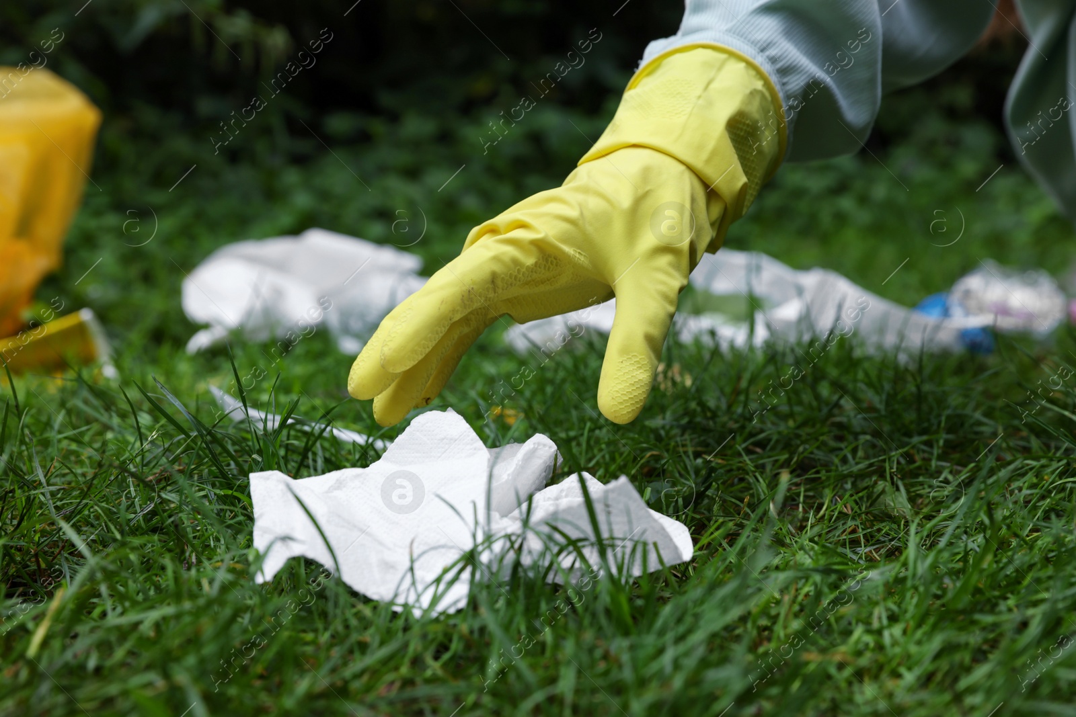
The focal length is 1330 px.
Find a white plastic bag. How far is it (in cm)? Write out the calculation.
Location: (297, 289)
Opposite edges: (183, 300), (424, 279)
Apparent size = √((424 − 183)² + (300 − 279)²) = 242 px
Real size ≈ 18.3 cm
Depth = focal length × real size ÷ apparent size = 1330 × 18.3 ÷ 242 = 100.6 cm
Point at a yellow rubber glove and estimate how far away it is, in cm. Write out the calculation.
Location: (596, 236)
Opposite edges: (376, 416), (774, 91)
Apparent size = √((774 − 376)² + (416 − 91)²) = 514 px
Real size ≈ 25.5 cm
Depth = focal length × real size ÷ apparent size = 1330 × 25.5 ÷ 514 = 66.0 cm
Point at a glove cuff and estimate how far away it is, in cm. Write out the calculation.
Location: (704, 123)
Opposite edges: (631, 80), (779, 163)
Apparent size = √((779 − 631)² + (163 − 80)²) = 170 px
Real size ≈ 8.7 cm
Depth = focal length × real size ÷ apparent size = 1330 × 8.7 ÷ 170 = 68.1 cm
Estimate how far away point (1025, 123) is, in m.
0.891
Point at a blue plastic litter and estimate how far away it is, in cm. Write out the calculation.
Location: (953, 312)
Opposite edges: (925, 298), (992, 351)
Apparent size = √((992 − 925)² + (351 − 298)²) = 85 px
Real size ≈ 5.8 cm
Depth = focal length × real size ÷ apparent size = 1330 × 5.8 ÷ 85 = 90.8 cm
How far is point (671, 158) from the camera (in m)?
0.667
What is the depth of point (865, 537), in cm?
63.8
